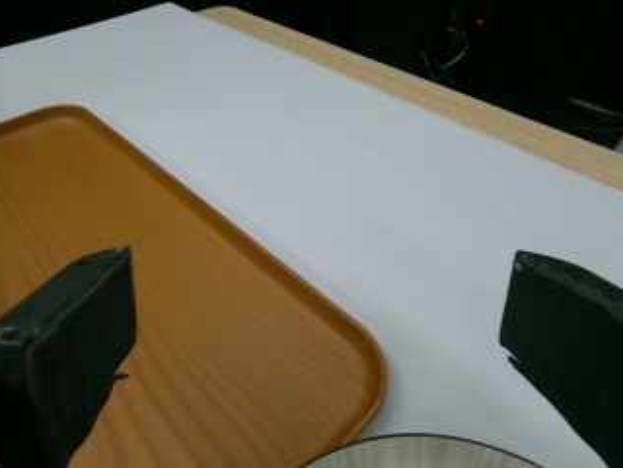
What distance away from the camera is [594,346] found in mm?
75

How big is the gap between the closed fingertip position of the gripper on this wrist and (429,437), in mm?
104

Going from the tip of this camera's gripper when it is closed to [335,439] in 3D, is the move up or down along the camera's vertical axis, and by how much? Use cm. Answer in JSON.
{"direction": "down", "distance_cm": 8.5}

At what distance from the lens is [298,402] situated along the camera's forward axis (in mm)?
202

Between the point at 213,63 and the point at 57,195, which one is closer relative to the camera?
the point at 57,195

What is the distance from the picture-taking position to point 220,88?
1.398ft

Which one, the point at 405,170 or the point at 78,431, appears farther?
the point at 405,170

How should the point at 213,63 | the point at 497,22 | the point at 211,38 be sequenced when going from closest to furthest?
the point at 213,63 < the point at 211,38 < the point at 497,22

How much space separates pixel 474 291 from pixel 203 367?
162mm

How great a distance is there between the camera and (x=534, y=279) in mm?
87

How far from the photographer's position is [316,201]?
1.019ft

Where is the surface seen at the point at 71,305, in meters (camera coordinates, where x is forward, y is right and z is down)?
(0.061, -0.036, 0.011)

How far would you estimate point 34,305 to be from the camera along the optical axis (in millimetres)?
61

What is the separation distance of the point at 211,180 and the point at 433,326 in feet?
0.625

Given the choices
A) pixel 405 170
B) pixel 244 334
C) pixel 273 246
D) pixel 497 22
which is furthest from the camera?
pixel 497 22

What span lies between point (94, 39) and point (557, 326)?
595mm

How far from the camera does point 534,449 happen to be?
0.198 m

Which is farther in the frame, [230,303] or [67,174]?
[67,174]

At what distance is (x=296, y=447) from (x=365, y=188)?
193 mm

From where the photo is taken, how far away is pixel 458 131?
382mm

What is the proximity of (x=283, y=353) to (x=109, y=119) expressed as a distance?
0.290 metres

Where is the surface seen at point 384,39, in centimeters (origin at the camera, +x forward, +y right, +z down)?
(139.9, 23.5, -63.1)

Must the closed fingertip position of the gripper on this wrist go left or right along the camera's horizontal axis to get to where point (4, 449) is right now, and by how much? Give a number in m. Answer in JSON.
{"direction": "left", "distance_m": 0.040}

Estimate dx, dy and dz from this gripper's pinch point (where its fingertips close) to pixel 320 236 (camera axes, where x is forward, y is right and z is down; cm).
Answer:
(17.3, 0.6, -0.5)

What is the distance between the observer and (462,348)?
0.762ft

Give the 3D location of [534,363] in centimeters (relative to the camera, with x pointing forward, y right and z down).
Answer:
(8.9, 4.5, 2.6)

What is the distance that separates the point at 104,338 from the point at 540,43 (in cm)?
161.0
